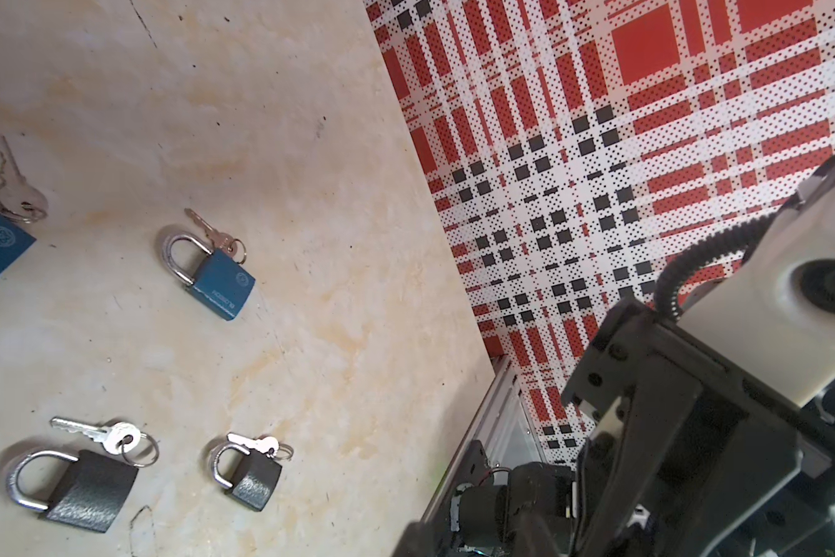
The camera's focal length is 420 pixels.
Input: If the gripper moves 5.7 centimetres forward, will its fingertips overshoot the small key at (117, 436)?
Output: No.
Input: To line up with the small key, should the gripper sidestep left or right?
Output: left
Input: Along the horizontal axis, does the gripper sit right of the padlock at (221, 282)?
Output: Yes.
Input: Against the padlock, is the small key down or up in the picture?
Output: down
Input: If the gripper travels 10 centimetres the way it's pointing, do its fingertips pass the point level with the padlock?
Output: No.
